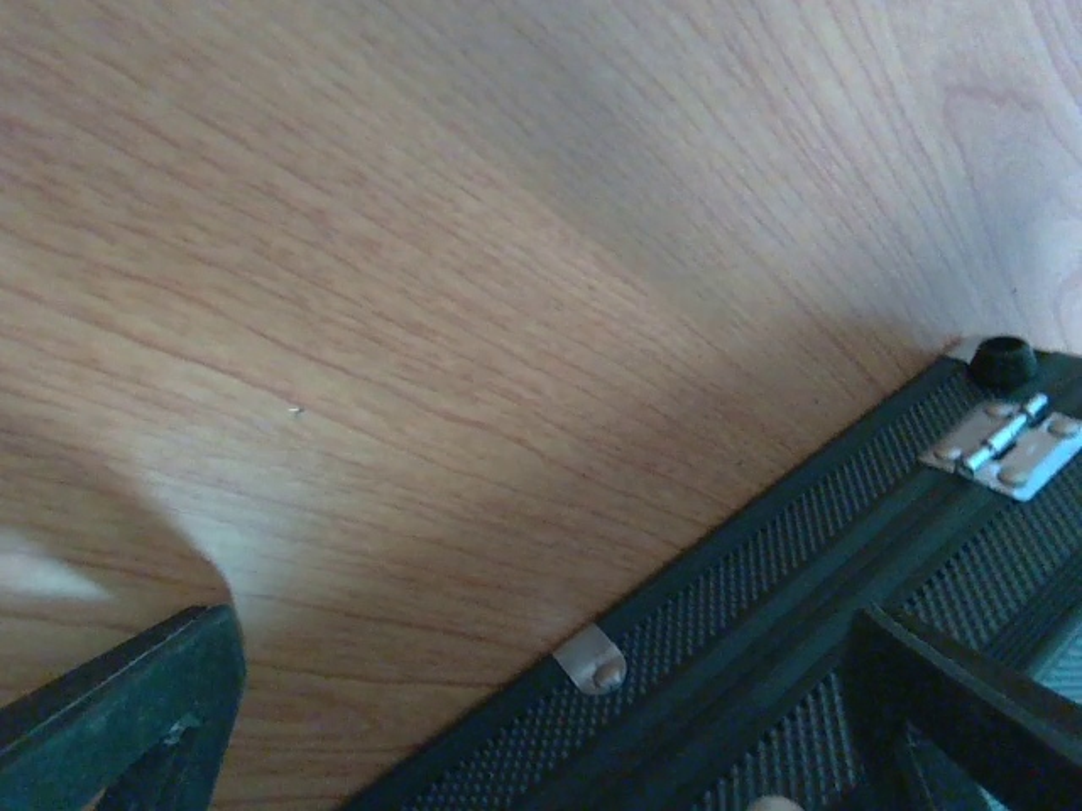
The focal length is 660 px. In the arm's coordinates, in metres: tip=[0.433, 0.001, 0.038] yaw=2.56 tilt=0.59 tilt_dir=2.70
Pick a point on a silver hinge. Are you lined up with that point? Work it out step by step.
Silver hinge: pixel (1008, 446)
Where the gripper would land: (451, 555)
Error right in the image ≈ 0.116 m
Error up in the image ≈ 0.008 m
Image right, in the arm's axes = (cos(yaw), sin(yaw)) = (cos(2.56), sin(2.56)) = (-0.836, 0.549)
Image up, in the arm's axes = (-sin(yaw), cos(yaw)) = (-0.549, -0.836)
Move = error right × image right + error up × image up = 0.116 × (-0.836, 0.549) + 0.008 × (-0.549, -0.836) = (-0.101, 0.057) m
Goal = tip + move = (0.433, 0.001) + (-0.101, 0.057) = (0.332, 0.058) m
Length of the move = √((-0.101)² + 0.057²) = 0.116 m
Lined up (within 0.02 m)? 0.116 ≥ 0.02, so no
